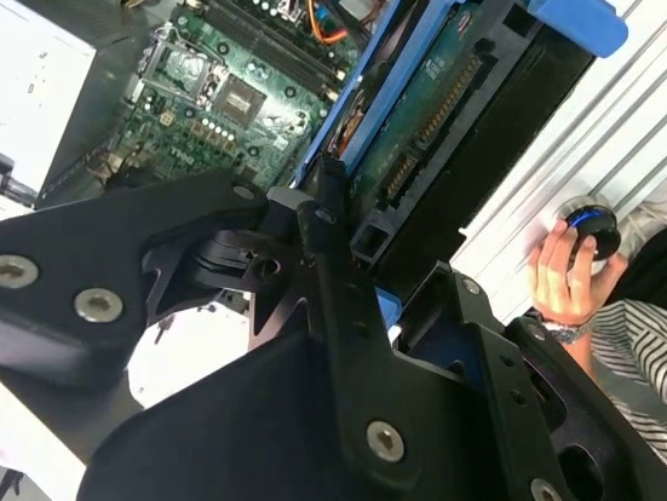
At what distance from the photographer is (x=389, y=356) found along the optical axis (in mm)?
79

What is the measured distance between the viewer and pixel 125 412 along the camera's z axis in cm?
6.8

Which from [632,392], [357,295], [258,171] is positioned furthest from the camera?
[632,392]

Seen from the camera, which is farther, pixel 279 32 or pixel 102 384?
pixel 279 32

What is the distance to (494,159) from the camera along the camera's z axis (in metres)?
0.12

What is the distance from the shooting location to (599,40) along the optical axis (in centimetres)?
9.7

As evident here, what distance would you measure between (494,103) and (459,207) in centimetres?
2.7

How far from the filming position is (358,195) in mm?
137

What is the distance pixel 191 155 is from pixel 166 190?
1.438ft

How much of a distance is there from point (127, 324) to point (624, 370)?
1.08m

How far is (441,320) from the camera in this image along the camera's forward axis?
121 millimetres

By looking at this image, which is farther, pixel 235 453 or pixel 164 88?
pixel 164 88

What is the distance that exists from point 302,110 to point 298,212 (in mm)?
393

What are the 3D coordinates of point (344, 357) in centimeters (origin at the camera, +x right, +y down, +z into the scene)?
(0.2, 1.6, 7.4)

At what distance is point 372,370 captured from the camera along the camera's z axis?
74 mm

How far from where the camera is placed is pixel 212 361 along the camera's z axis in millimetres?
693

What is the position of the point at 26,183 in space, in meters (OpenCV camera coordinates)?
(-0.241, -0.053, 0.374)

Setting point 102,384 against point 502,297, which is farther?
point 502,297

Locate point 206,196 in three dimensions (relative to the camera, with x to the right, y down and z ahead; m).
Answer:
(-0.027, -0.011, 0.102)

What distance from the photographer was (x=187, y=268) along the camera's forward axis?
10.3cm

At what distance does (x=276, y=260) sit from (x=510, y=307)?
59.2 centimetres

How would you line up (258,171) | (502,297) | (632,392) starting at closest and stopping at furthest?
(258,171) → (502,297) → (632,392)

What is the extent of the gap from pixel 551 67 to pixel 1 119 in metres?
0.38
